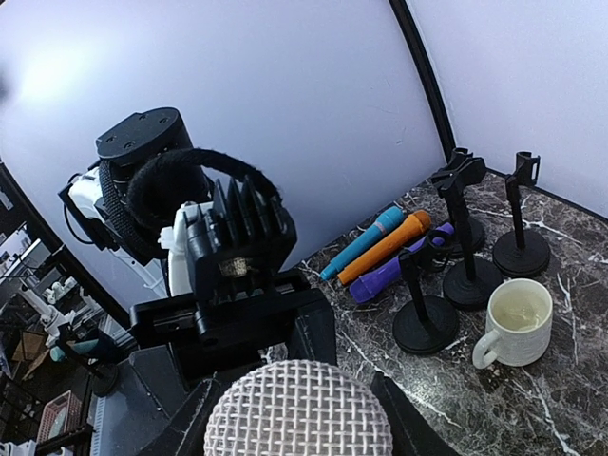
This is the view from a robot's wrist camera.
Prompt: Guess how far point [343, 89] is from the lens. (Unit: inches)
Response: 28.4 inches

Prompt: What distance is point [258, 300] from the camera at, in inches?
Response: 6.5 inches

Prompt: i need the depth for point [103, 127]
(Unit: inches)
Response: 23.6 inches

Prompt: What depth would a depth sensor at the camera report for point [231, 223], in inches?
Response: 3.9 inches

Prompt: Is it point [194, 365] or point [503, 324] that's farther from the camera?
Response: Point [503, 324]

